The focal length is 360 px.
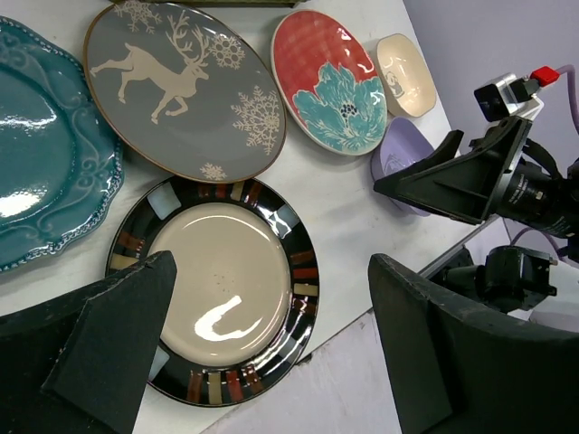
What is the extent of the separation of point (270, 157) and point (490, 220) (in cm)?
59.3

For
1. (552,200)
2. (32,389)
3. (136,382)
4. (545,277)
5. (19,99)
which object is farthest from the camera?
(545,277)

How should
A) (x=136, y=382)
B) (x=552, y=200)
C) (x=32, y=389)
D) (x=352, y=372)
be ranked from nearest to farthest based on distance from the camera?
(x=32, y=389) < (x=136, y=382) < (x=552, y=200) < (x=352, y=372)

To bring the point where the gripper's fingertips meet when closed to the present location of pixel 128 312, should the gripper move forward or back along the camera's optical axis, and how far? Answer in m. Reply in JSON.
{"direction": "back", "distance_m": 0.042}

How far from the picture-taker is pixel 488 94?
0.370m

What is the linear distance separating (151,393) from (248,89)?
1.099 feet

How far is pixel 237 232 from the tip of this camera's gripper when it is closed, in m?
0.239

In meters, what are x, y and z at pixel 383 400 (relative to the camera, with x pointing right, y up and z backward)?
(0.132, -0.236, -0.463)

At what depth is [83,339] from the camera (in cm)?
8.4

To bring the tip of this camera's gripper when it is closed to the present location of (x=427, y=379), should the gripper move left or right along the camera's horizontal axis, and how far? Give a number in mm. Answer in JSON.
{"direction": "right", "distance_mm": 42}

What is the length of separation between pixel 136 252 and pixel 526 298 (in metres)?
0.493

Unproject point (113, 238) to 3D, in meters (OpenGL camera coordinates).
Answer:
(-0.149, -0.016, -0.311)

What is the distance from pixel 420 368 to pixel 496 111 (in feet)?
1.226

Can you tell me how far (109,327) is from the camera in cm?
9.7

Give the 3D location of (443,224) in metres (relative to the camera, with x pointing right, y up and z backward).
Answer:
(0.290, -0.008, -0.637)

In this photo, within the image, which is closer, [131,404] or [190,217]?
[131,404]

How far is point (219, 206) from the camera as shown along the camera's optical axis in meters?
0.371

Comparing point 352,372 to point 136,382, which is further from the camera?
point 352,372

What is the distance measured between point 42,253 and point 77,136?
0.105 m

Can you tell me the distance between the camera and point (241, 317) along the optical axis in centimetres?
36.7

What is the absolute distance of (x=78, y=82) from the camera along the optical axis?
0.987 ft

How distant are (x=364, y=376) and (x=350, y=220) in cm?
20.5

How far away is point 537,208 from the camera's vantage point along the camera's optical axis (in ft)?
1.142

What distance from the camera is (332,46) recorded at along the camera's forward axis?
527 millimetres

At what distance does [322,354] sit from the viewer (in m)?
0.419

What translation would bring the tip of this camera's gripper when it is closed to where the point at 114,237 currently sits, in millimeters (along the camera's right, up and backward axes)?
(-143, 2, -162)

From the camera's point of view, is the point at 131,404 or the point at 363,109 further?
the point at 363,109
